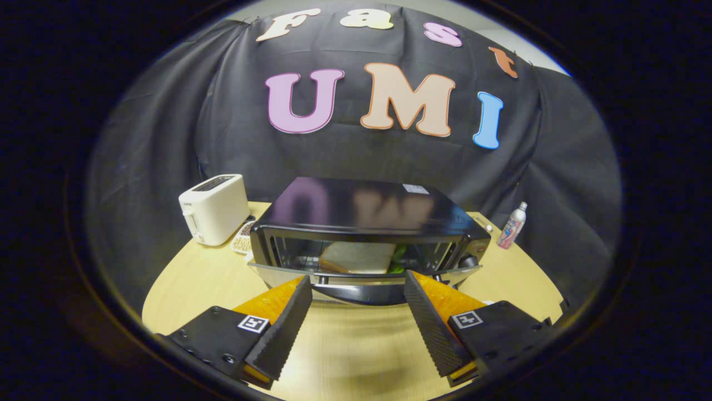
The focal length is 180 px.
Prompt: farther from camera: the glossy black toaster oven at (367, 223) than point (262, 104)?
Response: No

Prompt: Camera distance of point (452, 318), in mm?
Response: I'd say 65 millimetres.

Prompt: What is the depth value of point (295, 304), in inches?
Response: That's 3.8 inches.

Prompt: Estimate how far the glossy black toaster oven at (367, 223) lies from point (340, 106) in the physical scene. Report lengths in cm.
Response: Roughly 54.3 centimetres.

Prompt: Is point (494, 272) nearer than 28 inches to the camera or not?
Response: Yes

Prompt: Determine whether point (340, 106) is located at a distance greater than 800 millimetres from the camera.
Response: No

